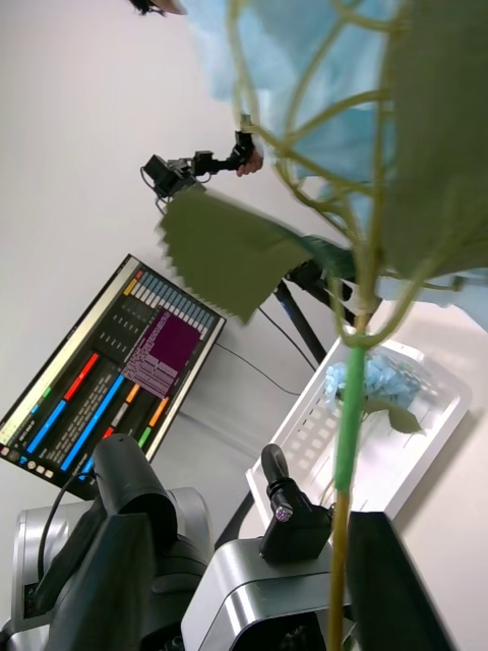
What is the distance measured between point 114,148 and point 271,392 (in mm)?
1588

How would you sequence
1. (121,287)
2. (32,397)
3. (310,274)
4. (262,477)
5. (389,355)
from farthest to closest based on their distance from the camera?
(121,287), (32,397), (310,274), (262,477), (389,355)

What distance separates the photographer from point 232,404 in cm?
234.3

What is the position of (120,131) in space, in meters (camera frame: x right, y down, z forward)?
(-0.614, -1.013, 2.058)

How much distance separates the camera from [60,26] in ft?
6.490

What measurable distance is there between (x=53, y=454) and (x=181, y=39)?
82.91 inches

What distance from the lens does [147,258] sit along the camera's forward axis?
2.125 meters

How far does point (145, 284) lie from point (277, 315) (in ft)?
2.429

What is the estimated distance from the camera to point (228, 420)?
2.352 metres

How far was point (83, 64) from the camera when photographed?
2.006 m

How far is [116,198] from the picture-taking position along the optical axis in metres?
2.082

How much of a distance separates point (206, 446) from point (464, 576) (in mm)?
1987

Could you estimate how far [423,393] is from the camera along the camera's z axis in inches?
26.08

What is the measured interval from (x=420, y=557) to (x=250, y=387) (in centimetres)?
182.8

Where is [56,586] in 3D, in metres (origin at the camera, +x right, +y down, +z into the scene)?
(-0.092, 0.132, 0.200)

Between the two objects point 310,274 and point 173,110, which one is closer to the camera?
point 310,274

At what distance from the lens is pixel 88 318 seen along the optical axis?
186.5cm

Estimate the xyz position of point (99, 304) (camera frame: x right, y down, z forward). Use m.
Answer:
(-0.667, -0.106, 1.905)

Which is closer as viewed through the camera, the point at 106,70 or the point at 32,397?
the point at 32,397

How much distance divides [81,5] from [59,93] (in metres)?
0.438

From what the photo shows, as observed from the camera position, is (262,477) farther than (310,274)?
No

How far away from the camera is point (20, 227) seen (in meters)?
2.024

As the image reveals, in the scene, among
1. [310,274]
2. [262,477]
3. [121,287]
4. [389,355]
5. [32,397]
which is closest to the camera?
[389,355]
